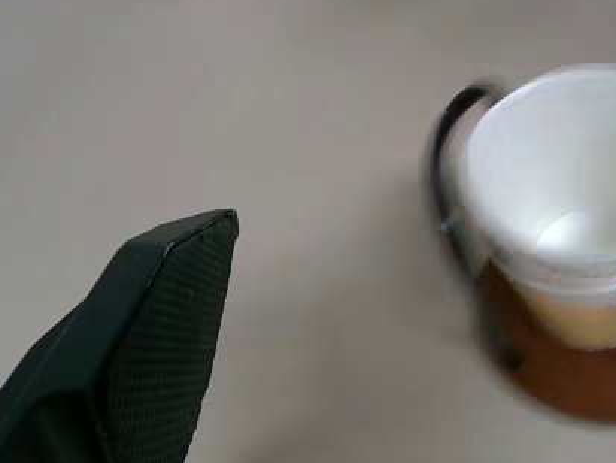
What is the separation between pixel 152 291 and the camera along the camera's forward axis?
0.235 feet

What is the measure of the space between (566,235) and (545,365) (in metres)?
0.06

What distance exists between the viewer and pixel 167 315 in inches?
2.98

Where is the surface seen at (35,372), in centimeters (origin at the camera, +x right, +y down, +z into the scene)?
(-2.7, 1.4, 6.3)

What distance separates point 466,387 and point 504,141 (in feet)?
0.38

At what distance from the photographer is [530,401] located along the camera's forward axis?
24.6 centimetres

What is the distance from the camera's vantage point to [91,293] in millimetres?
72

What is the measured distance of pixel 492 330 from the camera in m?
0.26

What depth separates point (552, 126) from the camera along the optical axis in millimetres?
200

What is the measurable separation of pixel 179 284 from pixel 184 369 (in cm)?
1.2

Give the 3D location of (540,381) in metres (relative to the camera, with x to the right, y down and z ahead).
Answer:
(0.098, 0.063, 0.241)

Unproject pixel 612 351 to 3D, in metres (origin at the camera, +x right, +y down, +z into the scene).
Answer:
(0.125, 0.050, 0.231)

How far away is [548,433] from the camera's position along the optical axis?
238 millimetres

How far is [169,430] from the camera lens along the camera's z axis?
77 millimetres

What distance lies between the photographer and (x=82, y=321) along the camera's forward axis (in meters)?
0.07
